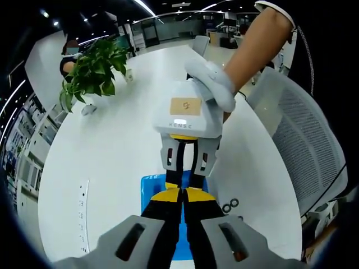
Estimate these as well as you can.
How much depth separates the washers located at 230,206 from the spot at 81,159?
A) 128 millimetres
B) 65 millimetres
Answer:
A
Give me the range from the camera to the spot at 204,102.
A) 404 millimetres
B) 97 millimetres
C) 198 millimetres
D) 48 millimetres
Answer:
B
Checking: how far is the washers located at 230,206 from the spot at 235,121?
A) 240 millimetres
B) 421 millimetres
Answer:
A
Determine whether the spot at 235,121 is located at a distance greater than 800 millimetres from the camera.
A) Yes
B) No
Answer:
B
Check whether the distance from the camera to the spot at 257,104 is below 200 millimetres.
A) Yes
B) No
Answer:
B
